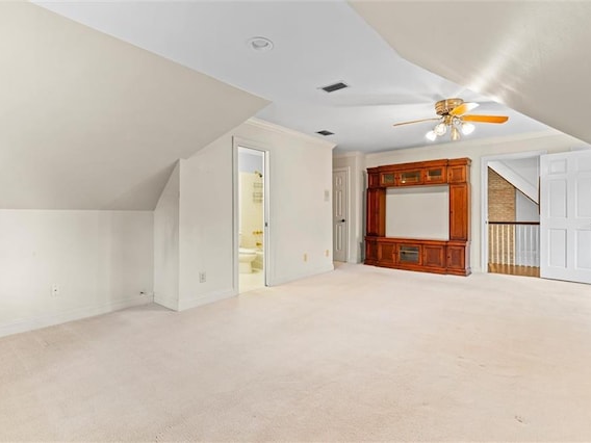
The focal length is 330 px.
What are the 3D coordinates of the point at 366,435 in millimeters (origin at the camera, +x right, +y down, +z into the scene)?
(343, 1029, 1582)

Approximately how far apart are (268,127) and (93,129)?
2426mm

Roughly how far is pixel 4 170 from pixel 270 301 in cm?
280

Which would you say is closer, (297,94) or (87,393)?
(87,393)

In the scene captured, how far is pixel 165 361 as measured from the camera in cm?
238

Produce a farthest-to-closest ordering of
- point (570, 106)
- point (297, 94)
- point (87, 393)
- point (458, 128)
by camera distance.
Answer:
point (458, 128) > point (297, 94) > point (87, 393) > point (570, 106)

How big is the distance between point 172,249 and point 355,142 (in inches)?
146

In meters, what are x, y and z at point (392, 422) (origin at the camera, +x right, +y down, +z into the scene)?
(0.50, 1.03, 1.68)

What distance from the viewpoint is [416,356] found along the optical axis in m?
2.44

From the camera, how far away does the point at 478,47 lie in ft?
4.28

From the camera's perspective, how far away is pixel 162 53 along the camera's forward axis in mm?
2473

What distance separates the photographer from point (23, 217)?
3.09 m

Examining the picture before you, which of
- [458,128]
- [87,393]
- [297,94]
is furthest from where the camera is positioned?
[458,128]

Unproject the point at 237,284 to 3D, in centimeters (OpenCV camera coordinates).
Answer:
(-75, 82, 430)

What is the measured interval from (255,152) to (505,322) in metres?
3.63

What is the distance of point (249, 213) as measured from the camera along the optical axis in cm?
696

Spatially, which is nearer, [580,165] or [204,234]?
[204,234]

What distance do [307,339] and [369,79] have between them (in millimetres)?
2387

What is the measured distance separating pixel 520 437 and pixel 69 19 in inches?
133

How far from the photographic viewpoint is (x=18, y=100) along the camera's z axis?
228 cm

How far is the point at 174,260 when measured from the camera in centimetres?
375

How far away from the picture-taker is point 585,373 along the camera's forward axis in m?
2.15

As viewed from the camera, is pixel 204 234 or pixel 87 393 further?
pixel 204 234
